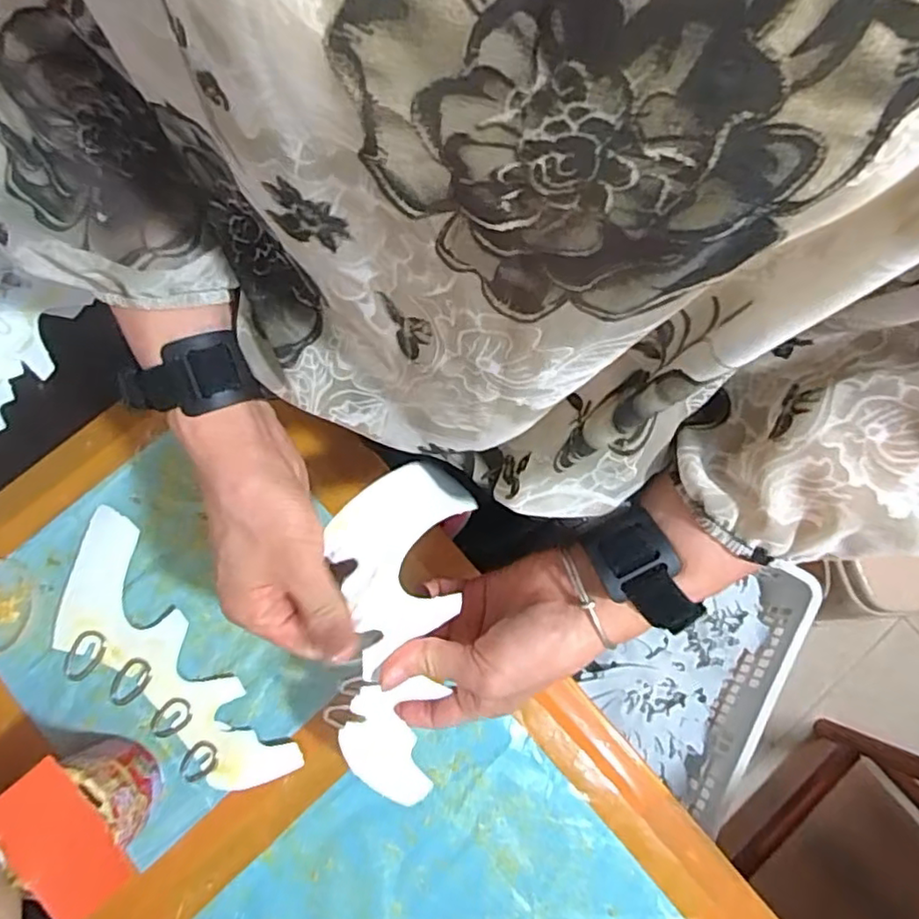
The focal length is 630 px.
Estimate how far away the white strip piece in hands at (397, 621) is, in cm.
34.3
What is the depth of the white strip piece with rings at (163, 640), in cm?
42.0
